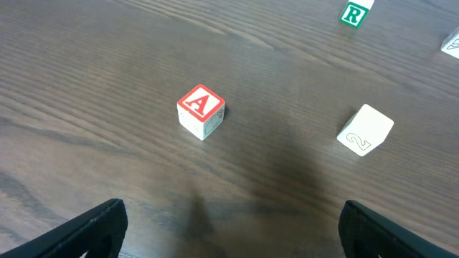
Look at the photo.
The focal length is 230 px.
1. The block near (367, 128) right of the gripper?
yes
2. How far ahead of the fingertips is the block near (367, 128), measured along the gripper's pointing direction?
Close to 4.4 inches.
